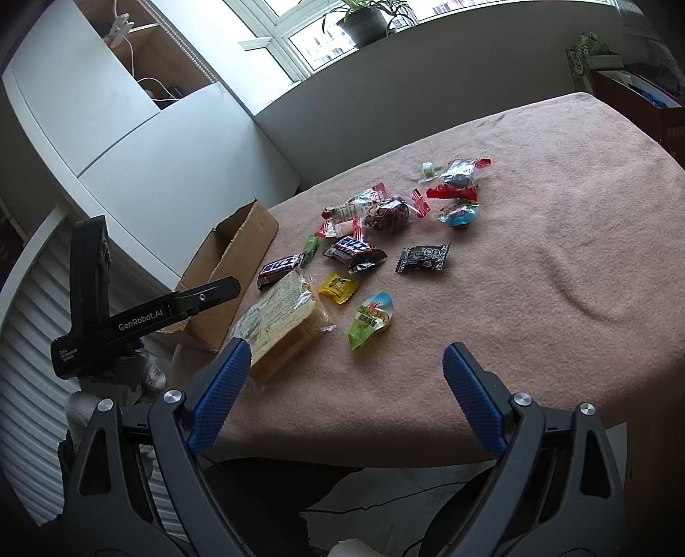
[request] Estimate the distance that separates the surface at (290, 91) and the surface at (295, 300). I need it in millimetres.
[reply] approximately 795 mm
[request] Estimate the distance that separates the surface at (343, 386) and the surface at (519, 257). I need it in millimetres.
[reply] approximately 173 mm
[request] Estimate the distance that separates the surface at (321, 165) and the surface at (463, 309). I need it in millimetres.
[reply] approximately 874 mm
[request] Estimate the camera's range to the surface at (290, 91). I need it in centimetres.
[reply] approximately 71.8 cm
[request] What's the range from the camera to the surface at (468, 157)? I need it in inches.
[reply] approximately 11.5 in
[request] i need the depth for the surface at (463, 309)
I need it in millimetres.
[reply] approximately 179 mm
